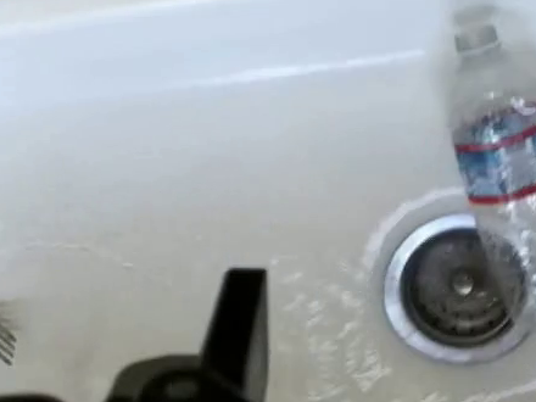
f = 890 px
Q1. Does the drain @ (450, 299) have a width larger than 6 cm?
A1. yes

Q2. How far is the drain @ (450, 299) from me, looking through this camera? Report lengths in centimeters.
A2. 61.5 cm.

